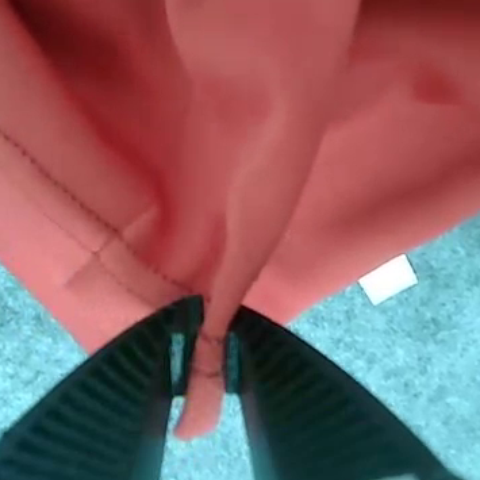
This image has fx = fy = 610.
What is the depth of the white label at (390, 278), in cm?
17.7
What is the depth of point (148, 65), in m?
0.144
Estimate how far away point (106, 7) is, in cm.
13.9
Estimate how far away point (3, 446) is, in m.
0.085
